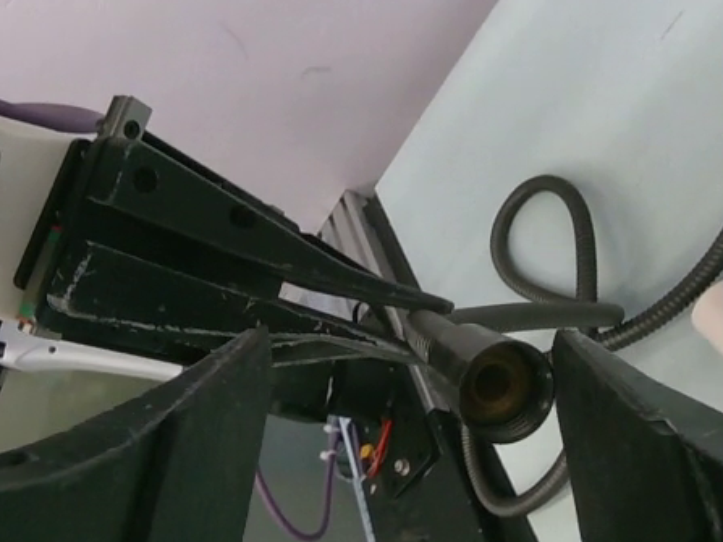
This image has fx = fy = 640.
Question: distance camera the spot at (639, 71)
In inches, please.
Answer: 18.1 in.

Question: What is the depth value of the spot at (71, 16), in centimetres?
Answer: 64.7 cm.

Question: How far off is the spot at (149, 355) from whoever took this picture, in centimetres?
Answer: 21.6 cm.

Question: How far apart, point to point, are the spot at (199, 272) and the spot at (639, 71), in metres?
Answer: 0.391 m.

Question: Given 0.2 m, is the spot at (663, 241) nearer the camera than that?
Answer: Nope.

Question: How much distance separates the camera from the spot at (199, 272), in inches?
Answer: 8.5 in.

